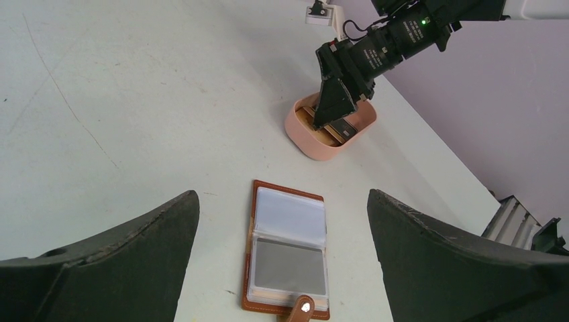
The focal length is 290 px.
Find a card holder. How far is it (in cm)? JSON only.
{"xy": [285, 273], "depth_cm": 31.5}
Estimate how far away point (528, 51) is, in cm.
57.6
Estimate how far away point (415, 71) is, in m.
0.743
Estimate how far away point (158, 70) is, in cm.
42.1
